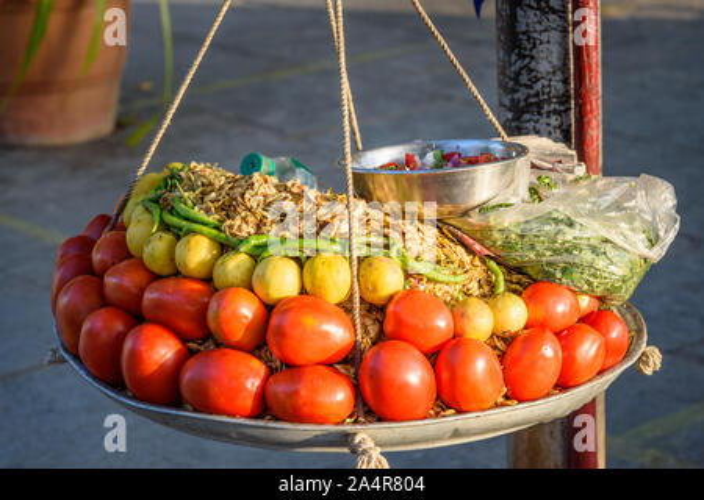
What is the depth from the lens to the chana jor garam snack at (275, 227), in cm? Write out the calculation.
Edge pixels: (144, 203), (526, 282)
Real span across the line of sight ≈ 32.5 cm
Span in pixels = √((526 − 144)² + (282 − 203)²) = 390 px
Focal length ≈ 1710 px
Depth = focal length × real span ÷ span in pixels = 1710 × 32.5 ÷ 390 = 142.5 cm
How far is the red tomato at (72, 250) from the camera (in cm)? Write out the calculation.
Edge pixels: (56, 254), (95, 242)
Real span across the line of sight ≈ 3.7 cm
Span in pixels = √((95 − 56)² + (254 − 242)²) = 41 px
Depth = focal length × real span ÷ span in pixels = 1710 × 3.7 ÷ 41 = 154.3 cm
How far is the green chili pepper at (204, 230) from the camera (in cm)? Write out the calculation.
Edge pixels: (161, 218), (236, 245)
Real span across the line of sight ≈ 6.6 cm
Span in pixels = √((236 − 161)² + (245 − 218)²) = 80 px
Depth = focal length × real span ÷ span in pixels = 1710 × 6.6 ÷ 80 = 141.1 cm
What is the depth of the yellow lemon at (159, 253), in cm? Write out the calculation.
Edge pixels: (160, 230), (160, 276)
Real span across the line of sight ≈ 3.8 cm
Span in pixels = 276 − 230 = 46 px
Depth = focal length × real span ÷ span in pixels = 1710 × 3.8 ÷ 46 = 141.3 cm
